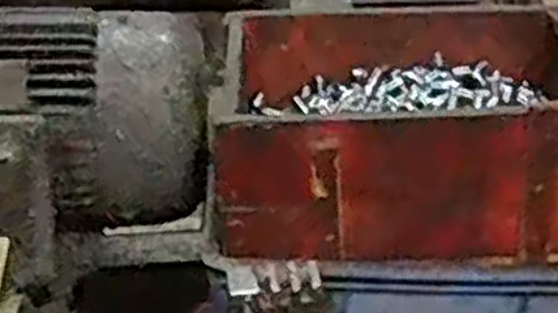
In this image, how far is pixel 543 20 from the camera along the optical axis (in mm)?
875

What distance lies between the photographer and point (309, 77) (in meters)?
0.889

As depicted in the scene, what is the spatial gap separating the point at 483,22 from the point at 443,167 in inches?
10.11

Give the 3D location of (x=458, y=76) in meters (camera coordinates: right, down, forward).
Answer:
(0.179, -0.080, 0.838)

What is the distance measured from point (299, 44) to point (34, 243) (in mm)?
340

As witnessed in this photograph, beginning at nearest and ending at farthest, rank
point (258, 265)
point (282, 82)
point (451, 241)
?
point (258, 265) < point (451, 241) < point (282, 82)

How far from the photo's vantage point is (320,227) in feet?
2.290

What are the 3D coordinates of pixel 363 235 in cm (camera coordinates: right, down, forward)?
(6.9, 6.5, 70.3)

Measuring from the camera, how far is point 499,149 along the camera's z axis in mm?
664

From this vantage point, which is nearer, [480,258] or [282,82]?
[480,258]

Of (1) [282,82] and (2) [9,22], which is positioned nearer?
(2) [9,22]

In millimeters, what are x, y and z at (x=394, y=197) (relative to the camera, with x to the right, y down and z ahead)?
(93, 33, 684)

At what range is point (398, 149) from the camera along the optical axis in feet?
2.167

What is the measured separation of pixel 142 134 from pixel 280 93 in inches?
8.08

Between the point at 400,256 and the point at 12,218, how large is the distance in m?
0.308

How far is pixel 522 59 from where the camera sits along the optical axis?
87.2 cm

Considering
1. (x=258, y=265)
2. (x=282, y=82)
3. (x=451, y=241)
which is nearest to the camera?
(x=258, y=265)

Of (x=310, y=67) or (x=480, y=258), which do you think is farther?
(x=310, y=67)

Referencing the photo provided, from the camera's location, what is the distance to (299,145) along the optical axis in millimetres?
666

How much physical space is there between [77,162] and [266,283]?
19.3 cm

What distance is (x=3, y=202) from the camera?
0.658 m

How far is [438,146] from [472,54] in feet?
0.797

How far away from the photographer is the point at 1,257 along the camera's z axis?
467 mm
